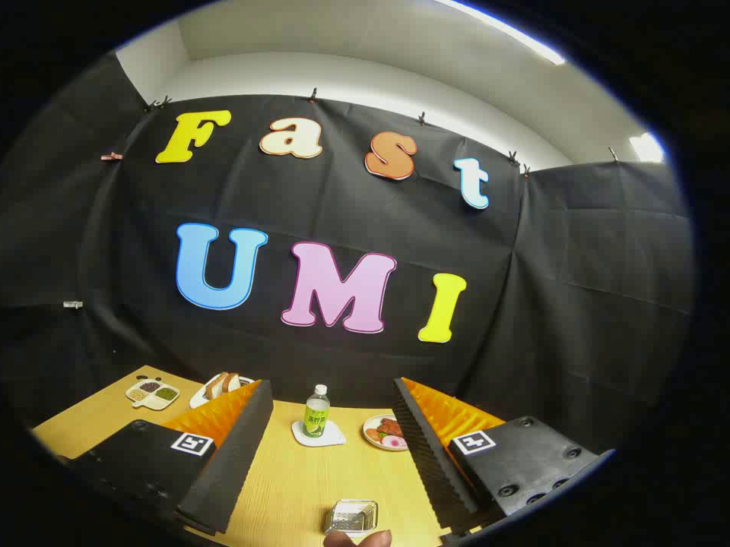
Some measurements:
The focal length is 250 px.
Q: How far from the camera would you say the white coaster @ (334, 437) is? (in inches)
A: 21.6 inches or so.
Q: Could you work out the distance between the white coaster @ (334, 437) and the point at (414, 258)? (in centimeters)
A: It comes to 69.0 centimeters.
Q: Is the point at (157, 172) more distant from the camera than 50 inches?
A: no
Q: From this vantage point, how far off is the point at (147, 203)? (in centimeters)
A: About 60.6 centimeters.
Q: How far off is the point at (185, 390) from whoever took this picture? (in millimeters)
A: 600 millimeters, roughly.
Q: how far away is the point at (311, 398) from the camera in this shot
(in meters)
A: Approximately 0.543 meters.
